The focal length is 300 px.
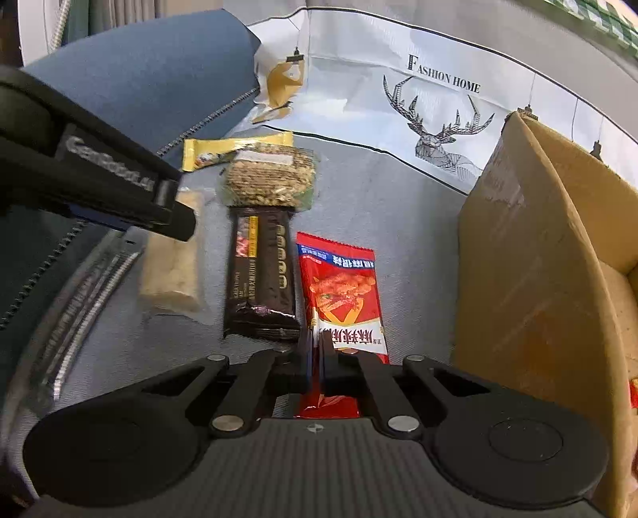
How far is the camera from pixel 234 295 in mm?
182

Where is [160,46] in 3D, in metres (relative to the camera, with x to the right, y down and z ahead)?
(-0.152, -0.217, 0.200)

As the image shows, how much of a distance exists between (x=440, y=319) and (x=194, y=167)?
26.7cm

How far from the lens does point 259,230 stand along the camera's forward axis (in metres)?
0.217

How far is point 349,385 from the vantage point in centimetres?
9.1

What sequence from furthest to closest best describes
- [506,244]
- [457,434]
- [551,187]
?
[506,244] > [551,187] > [457,434]

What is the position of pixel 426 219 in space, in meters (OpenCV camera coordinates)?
(0.106, -0.047, 0.271)

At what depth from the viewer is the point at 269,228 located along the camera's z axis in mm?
220

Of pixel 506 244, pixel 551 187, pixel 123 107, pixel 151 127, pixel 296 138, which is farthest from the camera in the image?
pixel 296 138

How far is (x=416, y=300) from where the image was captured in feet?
0.704

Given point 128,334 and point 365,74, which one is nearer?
point 128,334

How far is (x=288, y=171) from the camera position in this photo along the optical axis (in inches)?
9.96

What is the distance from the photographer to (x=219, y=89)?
0.303 meters

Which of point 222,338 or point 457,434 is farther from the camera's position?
point 222,338

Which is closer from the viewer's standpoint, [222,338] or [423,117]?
[222,338]

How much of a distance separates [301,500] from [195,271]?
0.167 metres

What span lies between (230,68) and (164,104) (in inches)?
4.98

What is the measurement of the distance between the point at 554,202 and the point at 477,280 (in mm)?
92

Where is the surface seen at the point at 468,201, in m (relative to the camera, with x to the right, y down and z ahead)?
(0.152, -0.067, 0.265)

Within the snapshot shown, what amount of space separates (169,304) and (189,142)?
19.7cm

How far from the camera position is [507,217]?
0.167 m

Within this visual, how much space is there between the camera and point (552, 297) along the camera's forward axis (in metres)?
0.098
